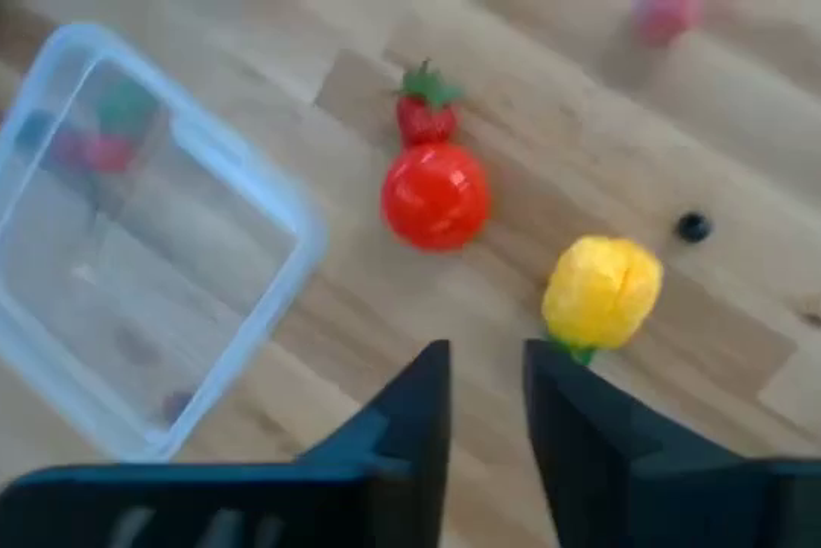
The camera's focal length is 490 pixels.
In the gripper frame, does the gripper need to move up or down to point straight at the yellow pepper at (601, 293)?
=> It's down in the gripper's frame.
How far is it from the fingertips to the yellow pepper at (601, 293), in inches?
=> Approximately 5.1 inches.
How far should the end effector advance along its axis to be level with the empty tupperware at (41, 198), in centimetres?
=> About 22.7 centimetres along the axis.
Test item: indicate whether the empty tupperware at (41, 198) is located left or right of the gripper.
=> The answer is left.
